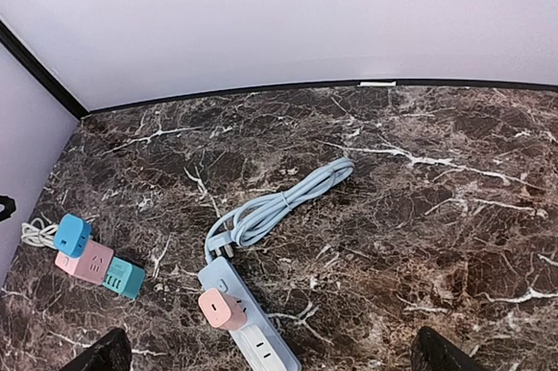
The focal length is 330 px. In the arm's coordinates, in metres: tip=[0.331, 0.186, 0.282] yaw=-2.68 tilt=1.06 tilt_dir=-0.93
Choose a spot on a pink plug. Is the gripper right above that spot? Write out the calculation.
Pink plug: at (222, 309)
Where the gripper would land: (349, 365)
Offset right in the picture ≈ -0.119 m
Offset up in the picture ≈ 0.061 m
Picture right, in the arm's axes = (cos(yaw), sin(yaw)) = (cos(-2.68), sin(-2.68)) = (-0.895, -0.445)
Picture up, in the arm's axes = (-sin(yaw), cos(yaw)) = (0.445, -0.895)
Move = offset right × picture right + offset up × picture up = -0.119 × (-0.895, -0.445) + 0.061 × (0.445, -0.895) = (0.134, -0.002) m
Target = tip + move = (0.331, 0.186) + (0.134, -0.002) = (0.465, 0.184) m
Length of the move = √(0.134² + (-0.002)²) = 0.134 m
Lined up (within 0.02 m)? 0.134 ≥ 0.02, so no
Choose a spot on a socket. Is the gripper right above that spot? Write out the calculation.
Socket: at (273, 361)
Where the gripper would land: (349, 365)
Offset right in the picture ≈ -0.061 m
Offset up in the picture ≈ 0.006 m
Picture right, in the arm's axes = (cos(yaw), sin(yaw)) = (cos(-2.68), sin(-2.68)) = (-0.895, -0.445)
Picture up, in the arm's axes = (-sin(yaw), cos(yaw)) = (0.445, -0.895)
Move = offset right × picture right + offset up × picture up = -0.061 × (-0.895, -0.445) + 0.006 × (0.445, -0.895) = (0.057, 0.022) m
Target = tip + move = (0.331, 0.186) + (0.057, 0.022) = (0.388, 0.208) m
Length of the move = √(0.057² + 0.022²) = 0.061 m
Lined up (within 0.02 m)? 0.061 ≥ 0.02, so no
